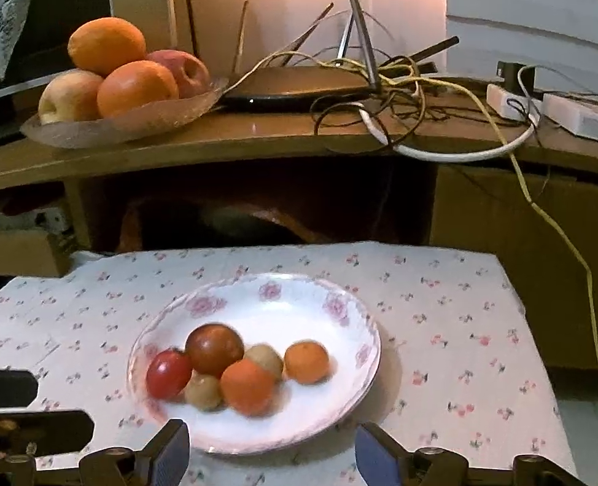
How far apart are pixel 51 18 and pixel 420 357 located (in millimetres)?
706

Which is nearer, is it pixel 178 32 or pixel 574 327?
pixel 574 327

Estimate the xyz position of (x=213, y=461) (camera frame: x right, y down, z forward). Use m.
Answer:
(-0.055, 0.139, 0.266)

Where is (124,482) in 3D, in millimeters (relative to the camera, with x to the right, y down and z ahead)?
(-33, 44, 73)

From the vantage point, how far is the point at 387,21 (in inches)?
27.75

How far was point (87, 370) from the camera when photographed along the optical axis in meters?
0.346

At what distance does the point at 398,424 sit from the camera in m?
0.280

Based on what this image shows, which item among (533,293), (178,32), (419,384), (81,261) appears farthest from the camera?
(178,32)

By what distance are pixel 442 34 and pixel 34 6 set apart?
2.183 ft

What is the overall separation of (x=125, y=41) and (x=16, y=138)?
307 millimetres

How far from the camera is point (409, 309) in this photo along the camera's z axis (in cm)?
38.4

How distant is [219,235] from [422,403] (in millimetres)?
369

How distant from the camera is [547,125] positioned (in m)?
0.516

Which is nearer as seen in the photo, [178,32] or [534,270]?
[534,270]

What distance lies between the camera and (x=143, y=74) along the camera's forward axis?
0.416 metres

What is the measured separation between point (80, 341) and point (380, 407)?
0.275 meters

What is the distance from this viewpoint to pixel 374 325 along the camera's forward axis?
1.038 ft

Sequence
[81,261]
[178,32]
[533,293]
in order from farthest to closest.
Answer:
1. [178,32]
2. [81,261]
3. [533,293]

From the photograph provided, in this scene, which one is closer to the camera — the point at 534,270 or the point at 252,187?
the point at 534,270

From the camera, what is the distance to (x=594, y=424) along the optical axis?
0.565m

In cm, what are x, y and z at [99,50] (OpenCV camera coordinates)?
(-21.8, -22.6, 44.8)

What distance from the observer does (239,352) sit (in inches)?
12.34

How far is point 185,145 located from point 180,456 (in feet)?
1.226
